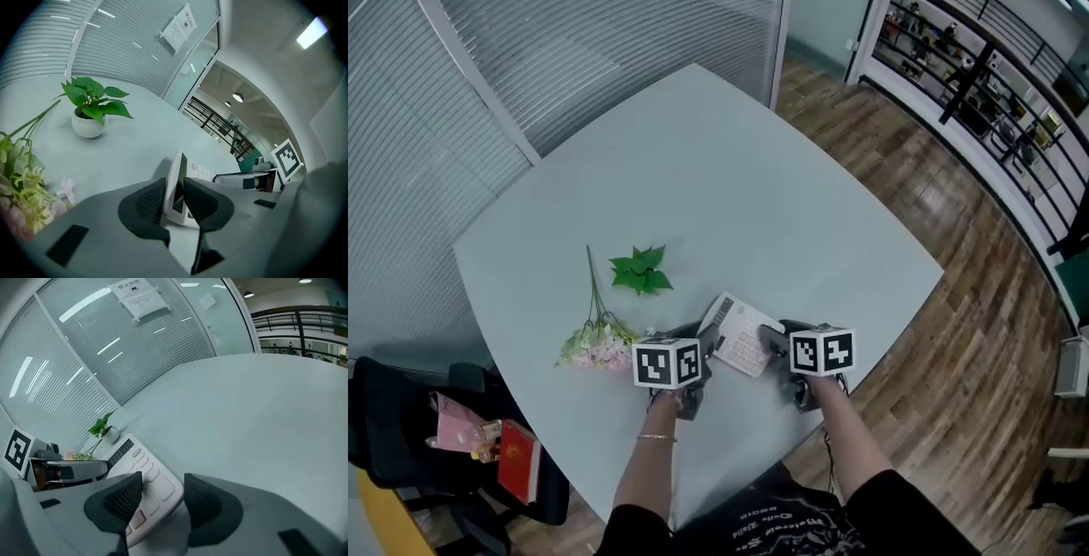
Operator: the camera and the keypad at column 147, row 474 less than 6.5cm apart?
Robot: no
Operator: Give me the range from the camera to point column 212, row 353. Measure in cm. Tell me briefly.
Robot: 97.5cm.
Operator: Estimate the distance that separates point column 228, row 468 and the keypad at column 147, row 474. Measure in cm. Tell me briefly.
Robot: I'd say 9.3cm.
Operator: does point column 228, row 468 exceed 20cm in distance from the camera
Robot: no
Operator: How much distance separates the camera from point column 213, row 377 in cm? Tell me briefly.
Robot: 28.7cm from the camera.
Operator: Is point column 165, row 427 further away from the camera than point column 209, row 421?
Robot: yes
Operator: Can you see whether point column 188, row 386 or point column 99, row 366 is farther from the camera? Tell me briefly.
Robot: point column 99, row 366
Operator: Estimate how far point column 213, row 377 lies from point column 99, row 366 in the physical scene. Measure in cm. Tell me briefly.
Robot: It's about 81.7cm.
